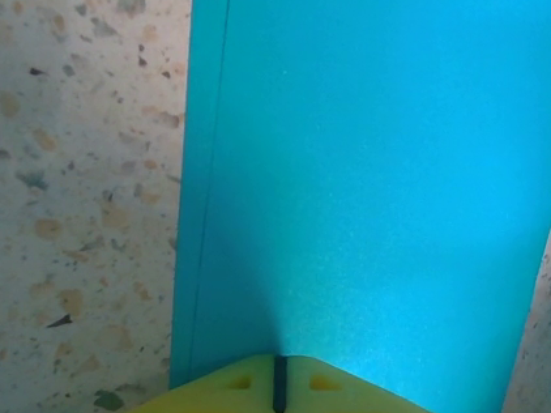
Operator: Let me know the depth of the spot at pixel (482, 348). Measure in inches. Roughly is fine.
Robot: 5 in
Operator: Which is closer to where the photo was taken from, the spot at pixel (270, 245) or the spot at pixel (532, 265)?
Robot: The spot at pixel (270, 245)
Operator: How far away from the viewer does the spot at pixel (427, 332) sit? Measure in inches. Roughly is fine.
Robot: 5 in
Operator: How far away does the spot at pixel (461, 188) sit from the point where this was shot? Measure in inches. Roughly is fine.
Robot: 4 in
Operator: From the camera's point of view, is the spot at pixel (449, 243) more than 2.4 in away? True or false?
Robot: True
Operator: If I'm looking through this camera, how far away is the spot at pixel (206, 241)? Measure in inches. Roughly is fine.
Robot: 3 in
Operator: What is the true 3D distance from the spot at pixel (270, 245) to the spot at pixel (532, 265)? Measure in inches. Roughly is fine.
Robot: 3 in
